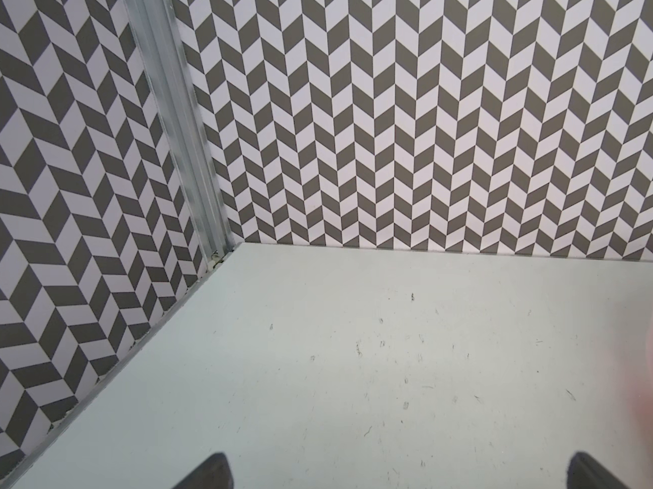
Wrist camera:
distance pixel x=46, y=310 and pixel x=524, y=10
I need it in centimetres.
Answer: Somewhere around 51.9 centimetres.
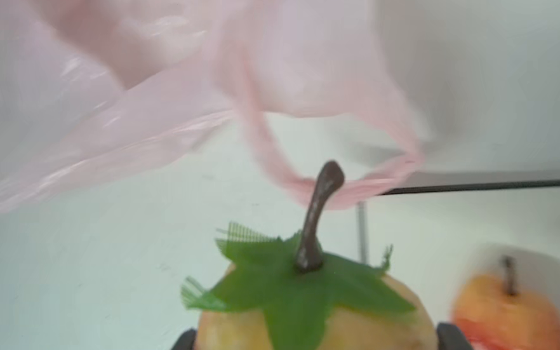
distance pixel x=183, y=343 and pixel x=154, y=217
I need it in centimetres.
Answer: Somewhere around 23.9 centimetres.
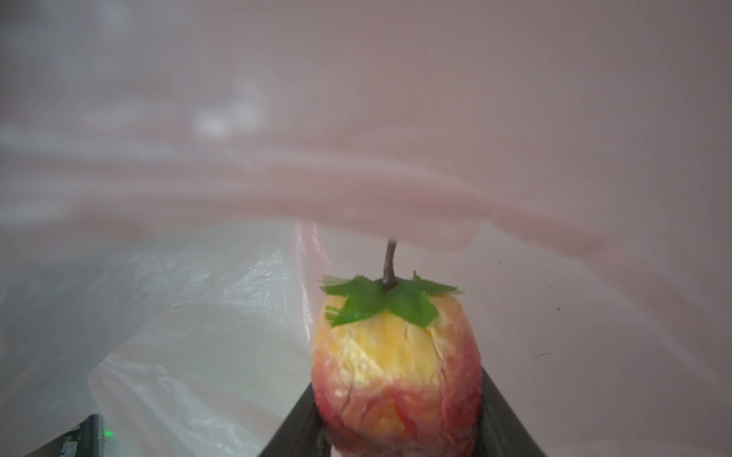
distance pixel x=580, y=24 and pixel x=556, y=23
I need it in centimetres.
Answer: Somewhere around 2.1 centimetres.
